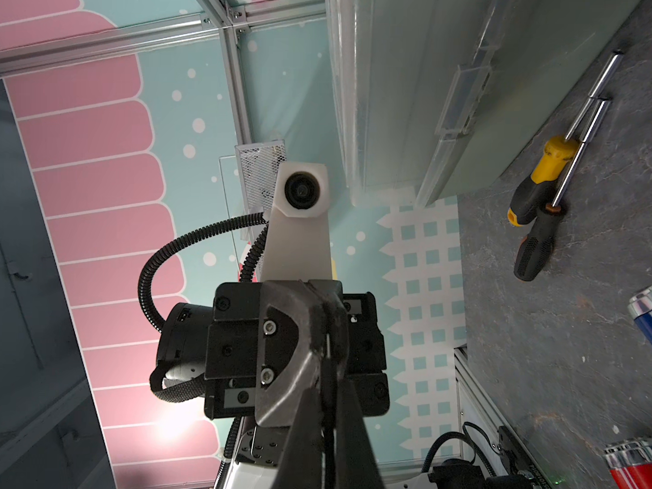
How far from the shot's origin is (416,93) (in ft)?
0.91

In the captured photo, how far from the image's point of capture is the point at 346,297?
0.670ft

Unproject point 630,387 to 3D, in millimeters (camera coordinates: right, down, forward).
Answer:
(272, 119, 271)

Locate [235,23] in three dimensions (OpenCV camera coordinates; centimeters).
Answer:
(-18.0, -41.1, 59.6)

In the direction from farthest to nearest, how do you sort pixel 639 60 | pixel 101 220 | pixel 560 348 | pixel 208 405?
pixel 101 220 > pixel 560 348 > pixel 639 60 > pixel 208 405

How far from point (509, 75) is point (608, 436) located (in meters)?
0.34

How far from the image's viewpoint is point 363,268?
0.71 metres

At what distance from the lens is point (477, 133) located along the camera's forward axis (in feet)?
1.01

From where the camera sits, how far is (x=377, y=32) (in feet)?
0.74

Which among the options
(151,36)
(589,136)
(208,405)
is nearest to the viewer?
(208,405)

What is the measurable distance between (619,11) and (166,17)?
706mm

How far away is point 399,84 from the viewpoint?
26.9cm

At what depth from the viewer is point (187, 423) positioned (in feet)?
2.63

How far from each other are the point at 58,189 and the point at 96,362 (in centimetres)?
41.7

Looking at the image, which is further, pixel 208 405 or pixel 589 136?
pixel 589 136

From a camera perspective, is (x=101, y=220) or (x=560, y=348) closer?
(x=560, y=348)

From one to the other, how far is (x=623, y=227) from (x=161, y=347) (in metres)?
0.38

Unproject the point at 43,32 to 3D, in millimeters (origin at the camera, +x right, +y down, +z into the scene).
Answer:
(-557, -389, 584)

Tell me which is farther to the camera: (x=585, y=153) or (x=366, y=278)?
(x=366, y=278)

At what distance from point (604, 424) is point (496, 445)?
0.29m

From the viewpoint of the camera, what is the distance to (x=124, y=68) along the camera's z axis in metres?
0.65

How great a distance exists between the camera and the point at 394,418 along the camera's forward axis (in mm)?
774

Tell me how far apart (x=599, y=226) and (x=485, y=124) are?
13.6 centimetres
